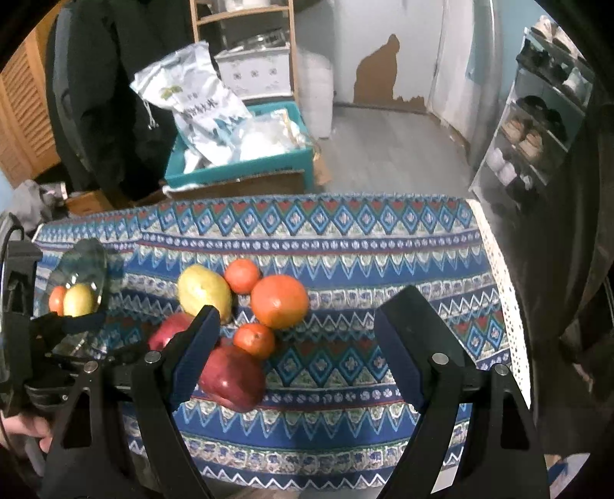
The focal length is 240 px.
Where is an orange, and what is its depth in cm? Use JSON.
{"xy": [280, 300], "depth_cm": 24.7}
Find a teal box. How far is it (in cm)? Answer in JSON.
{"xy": [295, 160], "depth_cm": 50.4}
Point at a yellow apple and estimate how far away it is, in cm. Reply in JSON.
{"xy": [201, 286], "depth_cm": 24.8}
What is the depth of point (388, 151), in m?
1.086
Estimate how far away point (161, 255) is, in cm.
32.5
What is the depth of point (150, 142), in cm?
55.5
